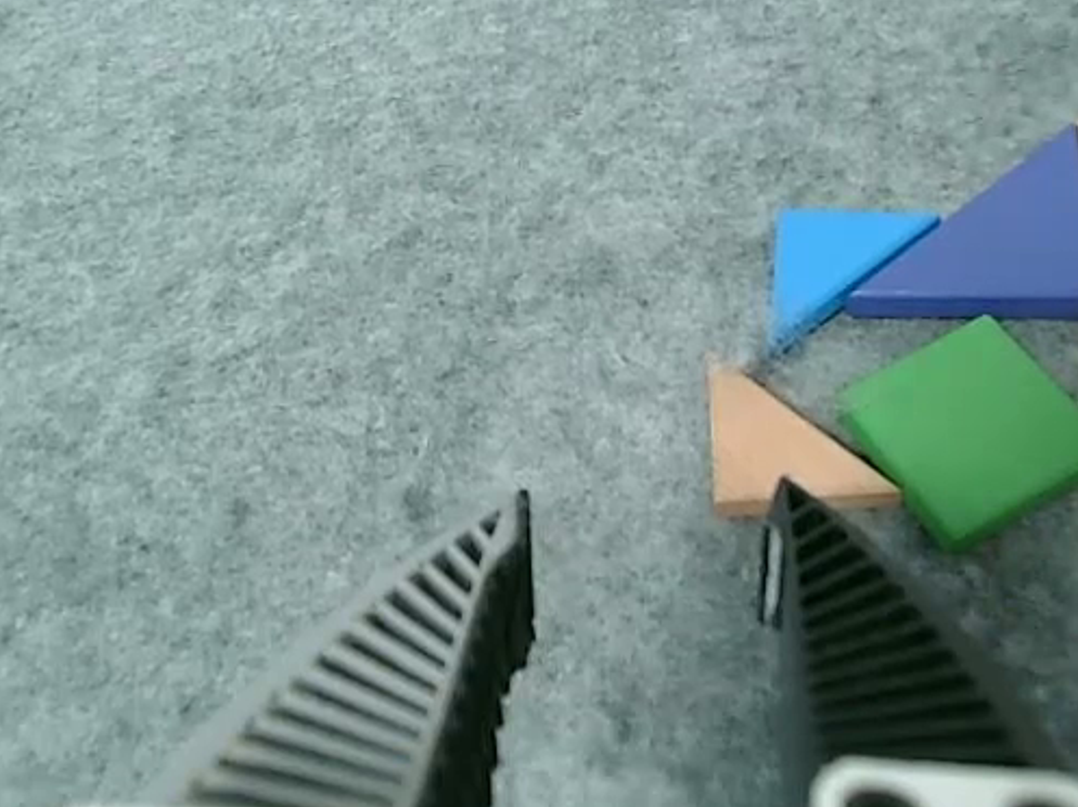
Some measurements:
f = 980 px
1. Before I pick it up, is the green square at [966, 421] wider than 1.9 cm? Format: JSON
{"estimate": true}
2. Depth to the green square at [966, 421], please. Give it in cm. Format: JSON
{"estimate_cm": 17.1}
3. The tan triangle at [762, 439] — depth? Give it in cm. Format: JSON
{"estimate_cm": 17.8}
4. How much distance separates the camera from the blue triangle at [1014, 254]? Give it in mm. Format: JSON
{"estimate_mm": 193}
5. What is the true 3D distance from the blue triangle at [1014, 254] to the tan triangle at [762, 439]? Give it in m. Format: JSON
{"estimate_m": 0.064}
